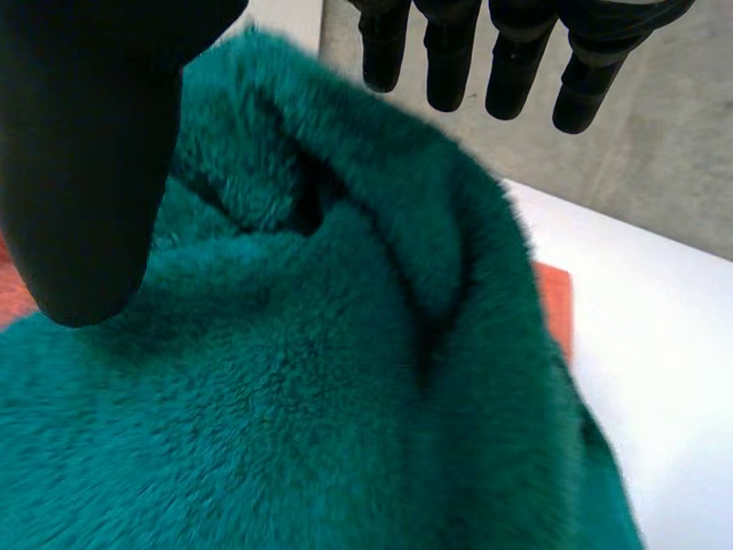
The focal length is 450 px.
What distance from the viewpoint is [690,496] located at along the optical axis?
0.20 meters

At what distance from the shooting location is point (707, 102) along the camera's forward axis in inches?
18.80

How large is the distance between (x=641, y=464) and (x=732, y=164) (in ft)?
1.39

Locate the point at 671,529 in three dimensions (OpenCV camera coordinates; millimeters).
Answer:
(128, 108, 186)

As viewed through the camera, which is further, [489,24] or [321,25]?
[321,25]

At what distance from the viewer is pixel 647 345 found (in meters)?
0.31

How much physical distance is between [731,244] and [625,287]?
212 mm

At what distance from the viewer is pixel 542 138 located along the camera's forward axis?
24.13 inches

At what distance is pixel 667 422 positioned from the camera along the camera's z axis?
0.24 m

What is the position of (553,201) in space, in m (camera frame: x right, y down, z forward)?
(0.253, -0.093, 0.596)

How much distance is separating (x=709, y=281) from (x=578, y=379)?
271 mm

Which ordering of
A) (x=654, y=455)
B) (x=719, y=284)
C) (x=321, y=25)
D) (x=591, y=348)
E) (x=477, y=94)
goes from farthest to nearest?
(x=321, y=25) → (x=477, y=94) → (x=719, y=284) → (x=591, y=348) → (x=654, y=455)

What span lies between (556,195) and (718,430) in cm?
42.8

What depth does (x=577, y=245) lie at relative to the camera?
0.46 meters

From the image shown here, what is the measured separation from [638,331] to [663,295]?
91 mm

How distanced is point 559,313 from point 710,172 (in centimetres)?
32.9

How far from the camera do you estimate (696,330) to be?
13.27 inches

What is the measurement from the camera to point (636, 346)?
11.97 inches

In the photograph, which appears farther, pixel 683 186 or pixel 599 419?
pixel 683 186

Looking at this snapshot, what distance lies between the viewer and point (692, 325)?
34.1 cm

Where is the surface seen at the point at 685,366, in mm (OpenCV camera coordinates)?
(211, 62, 292)

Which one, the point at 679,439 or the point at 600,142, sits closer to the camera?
the point at 679,439

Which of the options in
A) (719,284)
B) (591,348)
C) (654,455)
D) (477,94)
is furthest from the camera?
(477,94)
